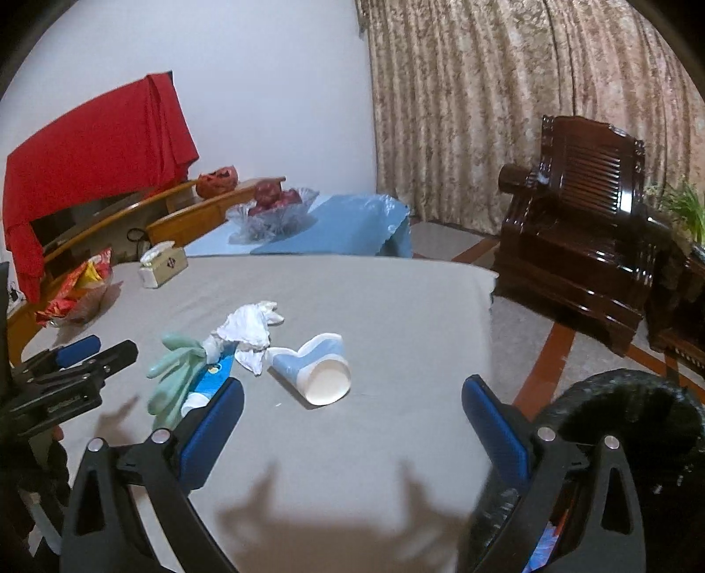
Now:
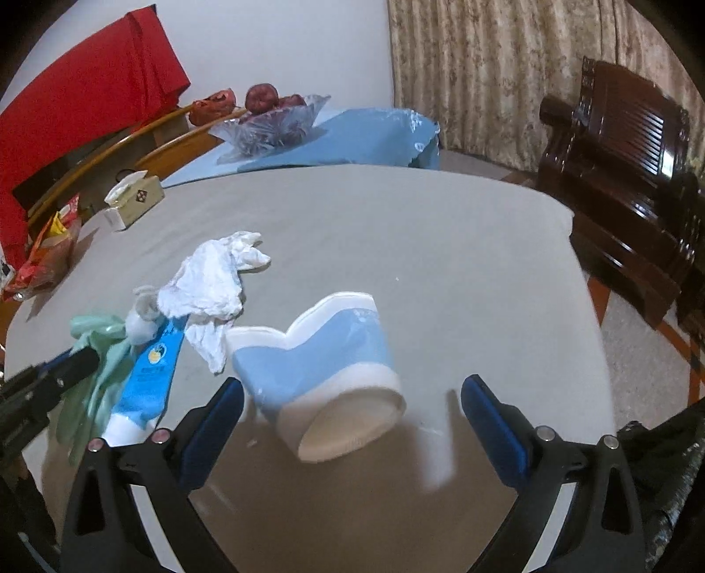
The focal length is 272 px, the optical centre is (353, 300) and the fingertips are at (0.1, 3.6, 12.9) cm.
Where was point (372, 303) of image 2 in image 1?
[341, 338]
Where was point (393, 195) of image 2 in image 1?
[360, 279]
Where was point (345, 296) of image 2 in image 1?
[326, 334]
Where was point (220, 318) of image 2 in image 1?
[257, 348]
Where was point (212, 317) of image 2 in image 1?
[252, 347]
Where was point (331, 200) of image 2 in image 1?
[320, 282]
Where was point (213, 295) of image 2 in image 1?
[253, 335]
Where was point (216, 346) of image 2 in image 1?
[256, 362]
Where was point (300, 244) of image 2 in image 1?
[301, 310]
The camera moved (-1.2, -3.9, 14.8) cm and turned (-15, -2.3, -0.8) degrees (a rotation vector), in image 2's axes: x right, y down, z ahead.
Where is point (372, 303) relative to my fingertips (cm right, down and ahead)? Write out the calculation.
In image 1: (341, 338)
Lens distortion: small
Without the rotation = (341, 338) rotated by (15, 2.3, 0.8) degrees = (352, 266)
Shift in y = 266 - 303 = -37 px
Pixels from centre = 266 - 300 = -34 px
Depth = (focal length * move down - pixels from centre * move ahead) / shift = (272 * (-3.9) - (-34) * 14.8) / (-37) = (-1060.8 - (-503.2)) / (-37) = -557.6 / (-37) = 15.1 cm
Right of the camera = (x - centre x) * depth / focal length = (372 - 353) * 15.1 / 272 = 1.1 cm
Down from the camera = (y - centre y) * depth / focal length = (303 - 300) * 15.1 / 272 = 0.2 cm
Offset = (right, down, depth) - fingertips = (1.1, 0.2, 15.1) - (0.1, 3.6, 12.9) = (1.0, -3.4, 2.2) cm
Between the fingers? no
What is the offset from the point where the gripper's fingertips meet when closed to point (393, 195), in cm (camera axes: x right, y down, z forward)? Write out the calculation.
In image 1: (360, 279)
Lens distortion: too large to triangulate
Depth by eye: about 26.6 cm
Right of the camera: about 4.2 cm
Down from the camera: about -11.0 cm
Offset = (right, down, depth) - fingertips = (4.2, -11.0, 26.6) - (0.1, 3.6, 12.9) = (4.1, -14.6, 13.7) cm
Between the fingers? no
